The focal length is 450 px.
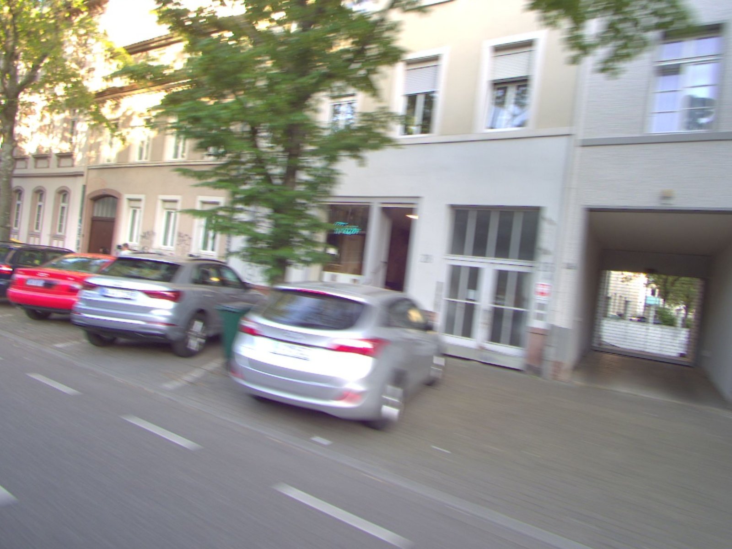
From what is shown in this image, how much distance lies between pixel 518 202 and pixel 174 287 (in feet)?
23.4

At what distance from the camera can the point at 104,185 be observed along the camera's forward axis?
18553 millimetres

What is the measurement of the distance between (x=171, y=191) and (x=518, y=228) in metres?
12.2

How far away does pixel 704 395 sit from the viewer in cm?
922

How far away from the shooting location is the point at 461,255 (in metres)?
12.3

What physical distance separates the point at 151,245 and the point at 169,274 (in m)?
10.8

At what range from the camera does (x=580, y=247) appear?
30.1 ft

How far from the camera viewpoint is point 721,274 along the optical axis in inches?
459

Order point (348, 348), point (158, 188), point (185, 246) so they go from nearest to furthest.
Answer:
point (348, 348)
point (185, 246)
point (158, 188)

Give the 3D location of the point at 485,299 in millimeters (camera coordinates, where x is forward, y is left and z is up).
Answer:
(10356, -2746, -569)

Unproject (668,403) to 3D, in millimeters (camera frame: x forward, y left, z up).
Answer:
(7932, -5371, -2210)

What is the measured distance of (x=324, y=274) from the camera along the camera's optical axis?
42.8ft

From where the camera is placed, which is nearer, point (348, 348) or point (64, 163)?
point (348, 348)

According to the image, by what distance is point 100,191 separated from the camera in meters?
18.7

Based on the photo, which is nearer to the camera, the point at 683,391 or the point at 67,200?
the point at 683,391

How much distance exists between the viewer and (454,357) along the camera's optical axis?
424 inches

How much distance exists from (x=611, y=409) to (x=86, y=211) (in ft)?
66.5

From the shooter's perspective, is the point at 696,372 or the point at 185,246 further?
the point at 185,246

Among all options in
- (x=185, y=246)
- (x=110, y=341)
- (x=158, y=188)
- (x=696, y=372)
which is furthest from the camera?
(x=158, y=188)

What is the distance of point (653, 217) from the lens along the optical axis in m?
9.48

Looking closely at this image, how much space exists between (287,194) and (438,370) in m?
3.74

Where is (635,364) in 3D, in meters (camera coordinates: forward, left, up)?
(12.33, -7.43, -2.39)

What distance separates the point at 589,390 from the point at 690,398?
2.02 metres
